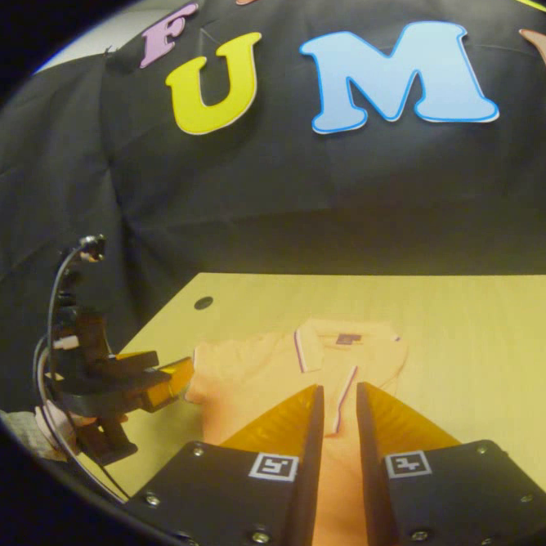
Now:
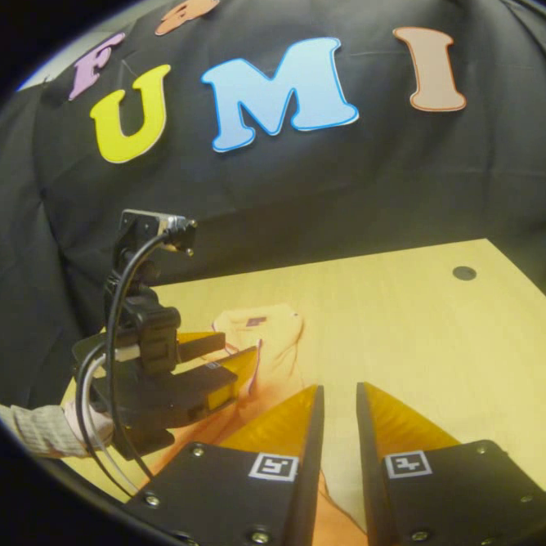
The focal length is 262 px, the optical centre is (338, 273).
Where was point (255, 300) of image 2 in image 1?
[347, 312]
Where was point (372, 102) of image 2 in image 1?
[509, 102]
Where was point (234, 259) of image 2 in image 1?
[325, 259]
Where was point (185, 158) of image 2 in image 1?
[277, 137]
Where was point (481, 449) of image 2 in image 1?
on the gripper
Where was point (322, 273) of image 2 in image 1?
[427, 291]
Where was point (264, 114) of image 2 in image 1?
[380, 96]
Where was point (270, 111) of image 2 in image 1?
[387, 93]
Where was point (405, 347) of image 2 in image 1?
[516, 402]
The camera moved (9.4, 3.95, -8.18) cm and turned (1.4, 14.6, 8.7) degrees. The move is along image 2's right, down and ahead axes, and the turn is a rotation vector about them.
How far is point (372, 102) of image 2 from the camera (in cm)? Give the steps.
Same point in image 1: (509, 102)
Lens distortion: too large to triangulate
Estimated depth ≈ 45.8 cm
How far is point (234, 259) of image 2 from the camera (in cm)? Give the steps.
Same point in image 1: (325, 259)
Lens distortion: too large to triangulate
Estimated depth ≈ 69.1 cm
